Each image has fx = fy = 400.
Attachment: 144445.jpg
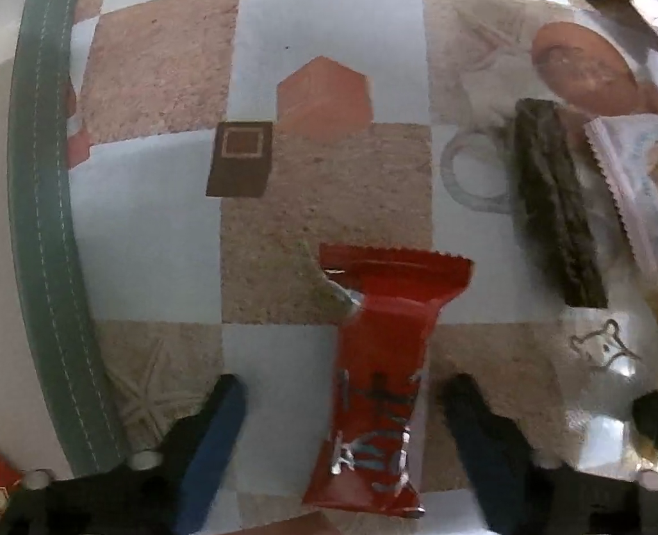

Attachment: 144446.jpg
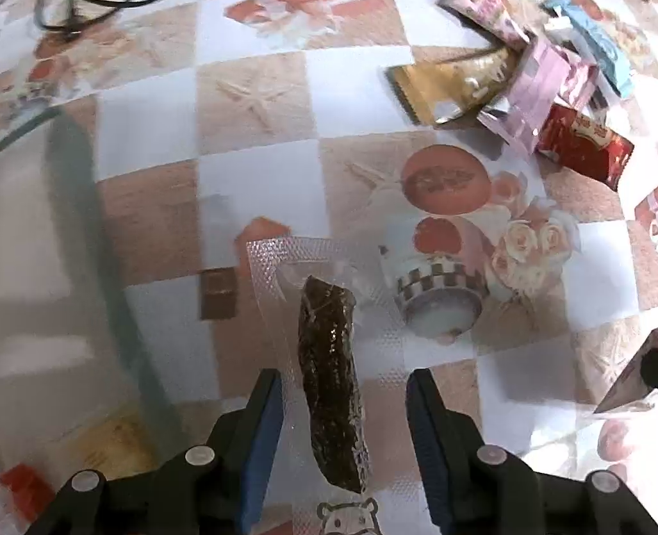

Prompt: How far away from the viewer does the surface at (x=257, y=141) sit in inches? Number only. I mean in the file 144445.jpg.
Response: 4.9

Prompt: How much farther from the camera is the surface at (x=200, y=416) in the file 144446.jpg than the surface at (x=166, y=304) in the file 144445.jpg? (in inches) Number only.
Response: 2.3

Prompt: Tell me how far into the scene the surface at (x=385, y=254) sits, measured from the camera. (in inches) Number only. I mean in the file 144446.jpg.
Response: 8.0

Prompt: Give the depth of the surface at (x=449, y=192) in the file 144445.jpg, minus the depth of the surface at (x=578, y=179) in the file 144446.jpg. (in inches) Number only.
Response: -4.0

